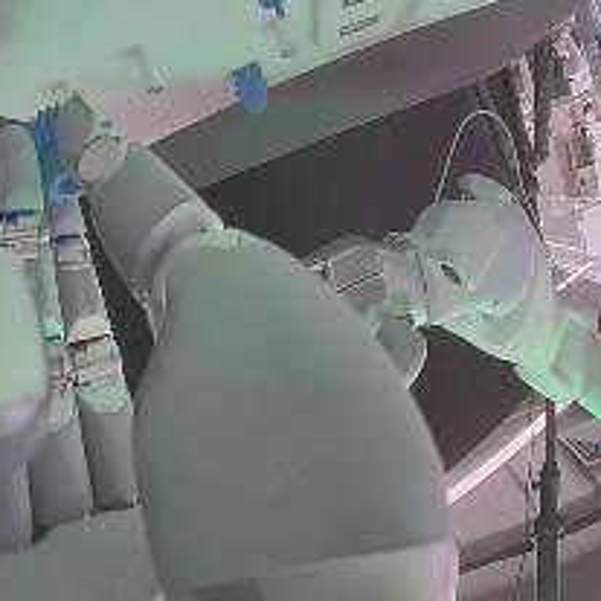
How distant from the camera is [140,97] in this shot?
0.711 ft

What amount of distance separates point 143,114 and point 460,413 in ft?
4.779

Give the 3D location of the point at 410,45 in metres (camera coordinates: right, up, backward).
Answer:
(0.107, 0.172, -0.321)

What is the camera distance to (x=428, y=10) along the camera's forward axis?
0.236 meters

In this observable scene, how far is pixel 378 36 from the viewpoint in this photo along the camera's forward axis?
266 mm

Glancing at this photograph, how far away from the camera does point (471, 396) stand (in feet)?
4.691

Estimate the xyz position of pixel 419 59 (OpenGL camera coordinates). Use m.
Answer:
(0.132, 0.189, -0.376)

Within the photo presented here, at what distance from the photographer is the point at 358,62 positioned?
32.4 cm

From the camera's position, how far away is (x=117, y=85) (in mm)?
186

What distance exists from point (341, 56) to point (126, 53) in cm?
18.3

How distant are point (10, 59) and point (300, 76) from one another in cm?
23.6

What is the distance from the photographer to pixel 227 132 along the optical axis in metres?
0.392

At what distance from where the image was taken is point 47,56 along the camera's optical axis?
0.419 feet

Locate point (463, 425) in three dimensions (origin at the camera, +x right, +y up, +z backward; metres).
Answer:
(0.630, -0.368, -1.462)

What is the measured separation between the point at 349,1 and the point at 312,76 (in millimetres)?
138

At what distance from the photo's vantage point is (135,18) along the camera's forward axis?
0.448 ft
